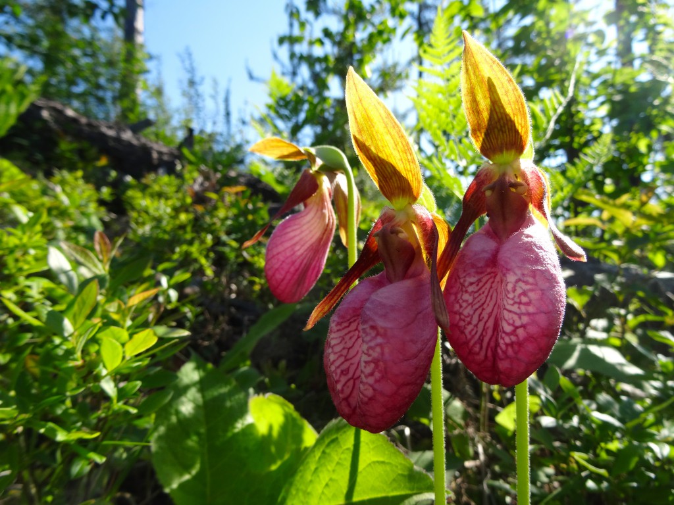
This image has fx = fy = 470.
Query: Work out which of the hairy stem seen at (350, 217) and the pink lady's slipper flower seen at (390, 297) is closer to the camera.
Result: It's the pink lady's slipper flower.
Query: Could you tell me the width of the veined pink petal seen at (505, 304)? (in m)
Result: Roughly 0.03 m.
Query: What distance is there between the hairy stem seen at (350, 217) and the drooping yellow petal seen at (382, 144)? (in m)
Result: Approximately 0.06 m.
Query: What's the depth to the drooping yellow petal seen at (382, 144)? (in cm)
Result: It's roughly 14 cm from the lens.
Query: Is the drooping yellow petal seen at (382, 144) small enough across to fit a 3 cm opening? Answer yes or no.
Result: Yes.
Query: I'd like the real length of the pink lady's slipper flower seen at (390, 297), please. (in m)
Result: Probably 0.10 m.
